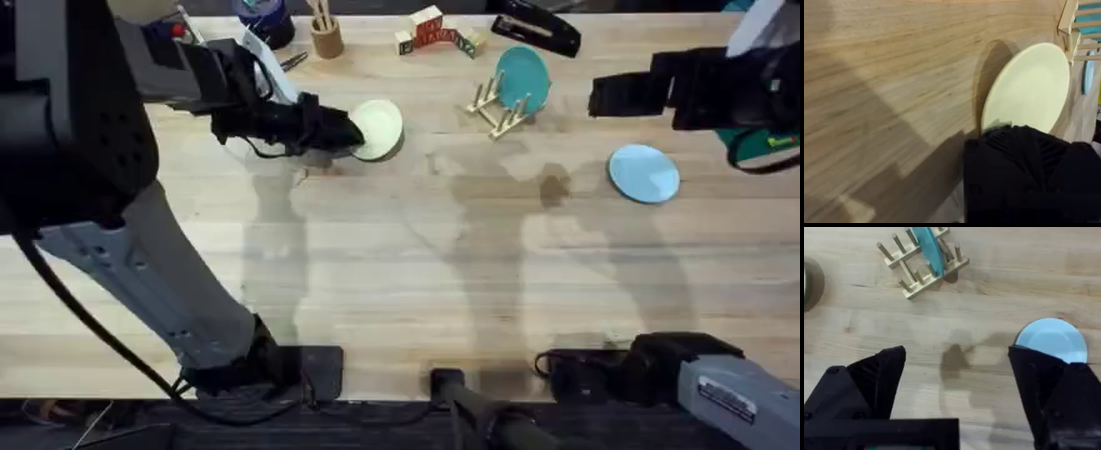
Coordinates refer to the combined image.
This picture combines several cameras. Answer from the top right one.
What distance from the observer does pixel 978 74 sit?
0.173 metres

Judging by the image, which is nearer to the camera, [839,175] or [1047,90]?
[839,175]

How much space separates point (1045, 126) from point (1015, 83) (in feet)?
0.200

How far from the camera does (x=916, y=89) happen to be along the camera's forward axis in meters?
0.127

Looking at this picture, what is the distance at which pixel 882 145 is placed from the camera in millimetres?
113

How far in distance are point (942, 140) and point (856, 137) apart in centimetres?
6.0

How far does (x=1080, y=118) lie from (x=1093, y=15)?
337 millimetres

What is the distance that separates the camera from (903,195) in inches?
5.06

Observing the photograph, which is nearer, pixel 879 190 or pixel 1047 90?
pixel 879 190

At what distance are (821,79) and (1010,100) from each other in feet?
0.458

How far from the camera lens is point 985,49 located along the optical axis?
179 mm

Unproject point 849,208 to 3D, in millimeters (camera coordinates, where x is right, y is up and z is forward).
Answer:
(-47, -44, 104)

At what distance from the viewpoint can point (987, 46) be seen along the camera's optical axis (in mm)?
181

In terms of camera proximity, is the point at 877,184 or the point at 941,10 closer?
the point at 877,184

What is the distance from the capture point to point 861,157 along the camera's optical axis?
106mm

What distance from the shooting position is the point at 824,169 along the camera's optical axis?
0.305 ft

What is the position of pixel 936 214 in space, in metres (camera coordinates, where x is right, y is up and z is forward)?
(-0.011, -0.070, 0.155)

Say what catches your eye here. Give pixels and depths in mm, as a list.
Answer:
- cream-yellow plate (1029, 89): 193 mm
